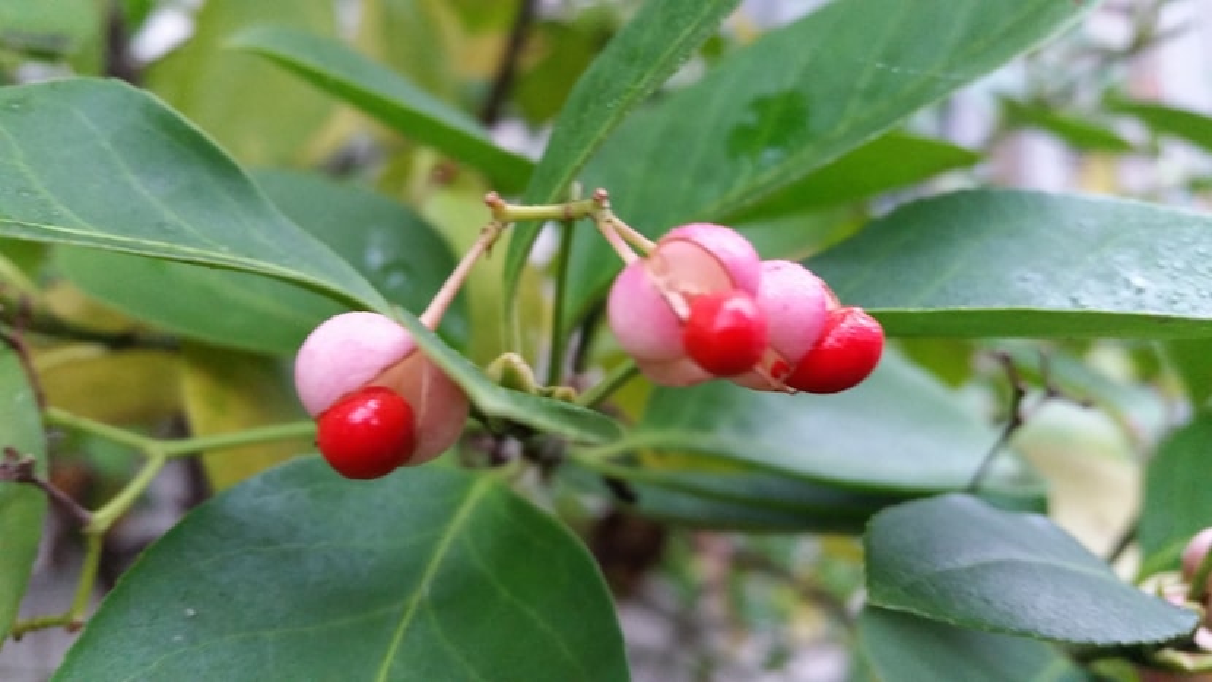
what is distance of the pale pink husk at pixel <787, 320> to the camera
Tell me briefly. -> Roughly 6.8 cm.
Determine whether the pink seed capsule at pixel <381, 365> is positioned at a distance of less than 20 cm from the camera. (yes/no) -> Yes
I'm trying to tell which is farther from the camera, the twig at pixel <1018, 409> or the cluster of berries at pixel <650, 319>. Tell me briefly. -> The twig, I'd say.
